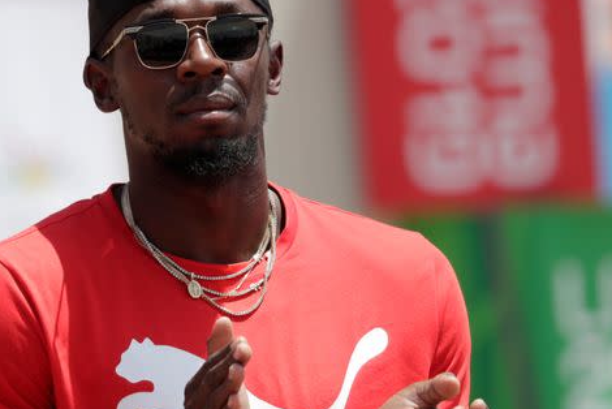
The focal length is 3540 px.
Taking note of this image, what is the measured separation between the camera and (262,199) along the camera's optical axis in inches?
207

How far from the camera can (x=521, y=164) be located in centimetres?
1217

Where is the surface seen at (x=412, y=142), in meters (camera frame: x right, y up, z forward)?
(0.36, 0.21, 12.13)

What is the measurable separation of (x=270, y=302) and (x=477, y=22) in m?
7.15

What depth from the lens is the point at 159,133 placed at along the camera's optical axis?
16.4 ft

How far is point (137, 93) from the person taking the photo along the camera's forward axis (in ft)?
16.6

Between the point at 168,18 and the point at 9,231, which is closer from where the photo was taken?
the point at 168,18

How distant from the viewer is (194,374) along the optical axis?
4626 millimetres

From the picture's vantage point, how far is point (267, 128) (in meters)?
12.1

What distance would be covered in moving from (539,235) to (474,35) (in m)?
0.72

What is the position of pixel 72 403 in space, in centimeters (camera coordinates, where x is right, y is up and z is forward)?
(-31, -27, 473)

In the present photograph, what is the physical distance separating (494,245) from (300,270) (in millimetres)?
6979

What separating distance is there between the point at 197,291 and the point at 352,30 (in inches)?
285

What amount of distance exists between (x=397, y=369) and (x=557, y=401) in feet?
23.0

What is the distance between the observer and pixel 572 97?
12186mm

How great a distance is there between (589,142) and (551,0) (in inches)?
19.9

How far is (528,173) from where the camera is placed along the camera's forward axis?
12.2 meters

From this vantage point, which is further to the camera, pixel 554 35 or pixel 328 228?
pixel 554 35

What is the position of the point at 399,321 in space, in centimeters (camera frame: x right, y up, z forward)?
(14, -17, 514)

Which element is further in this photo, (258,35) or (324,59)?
(324,59)

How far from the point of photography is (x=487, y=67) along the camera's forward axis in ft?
39.9
